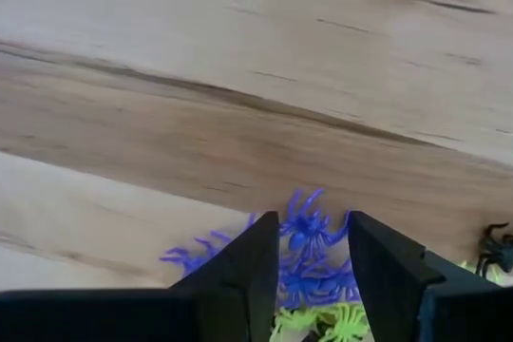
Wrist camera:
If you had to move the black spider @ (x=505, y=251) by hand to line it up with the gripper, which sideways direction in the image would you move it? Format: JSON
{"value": "left"}
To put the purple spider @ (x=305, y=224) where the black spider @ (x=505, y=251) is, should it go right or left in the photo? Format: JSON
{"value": "right"}
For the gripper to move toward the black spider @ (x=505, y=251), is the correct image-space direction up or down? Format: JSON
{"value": "down"}
